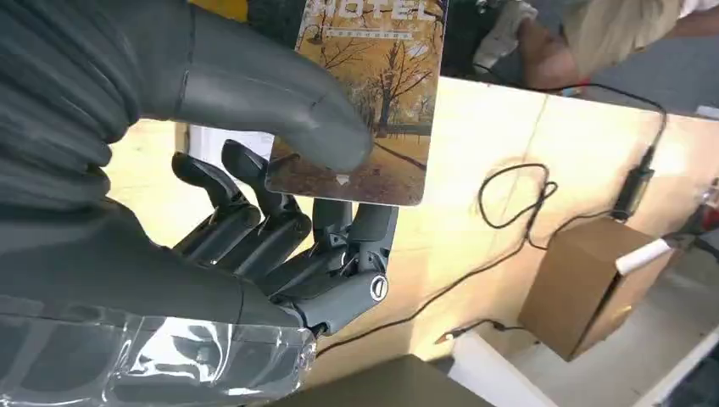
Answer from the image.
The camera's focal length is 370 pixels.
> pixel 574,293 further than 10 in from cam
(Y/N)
Y.
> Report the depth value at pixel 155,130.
The camera is 25 cm from pixel 155,130.
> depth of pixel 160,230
Roughly 29 cm.
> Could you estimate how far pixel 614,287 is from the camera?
58 cm from the camera.
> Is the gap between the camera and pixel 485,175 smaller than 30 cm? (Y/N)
N.
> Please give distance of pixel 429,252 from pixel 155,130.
They're about 36 cm apart.
